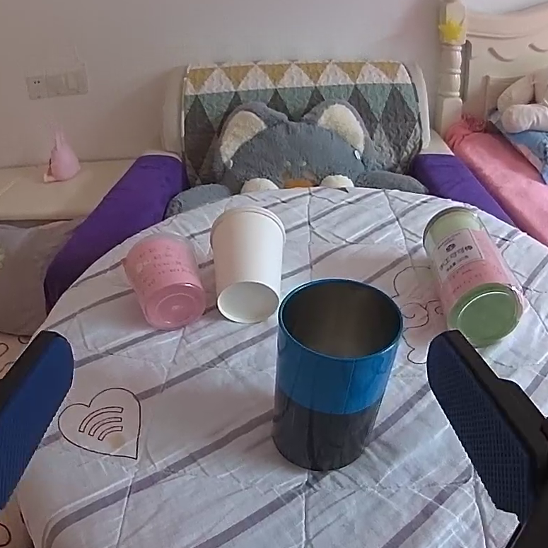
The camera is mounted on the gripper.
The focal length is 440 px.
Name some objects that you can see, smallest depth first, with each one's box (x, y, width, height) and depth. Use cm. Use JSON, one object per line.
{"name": "blue metal tumbler", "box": [273, 279, 130, 192], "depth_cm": 24.5}
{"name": "pink cup", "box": [123, 233, 83, 96], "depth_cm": 35.6}
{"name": "white paper cup", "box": [210, 205, 76, 118], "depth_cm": 38.2}
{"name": "gray plush toy", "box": [166, 101, 260, 115], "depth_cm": 105.8}
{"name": "pink figurine", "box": [43, 130, 38, 52], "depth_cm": 132.8}

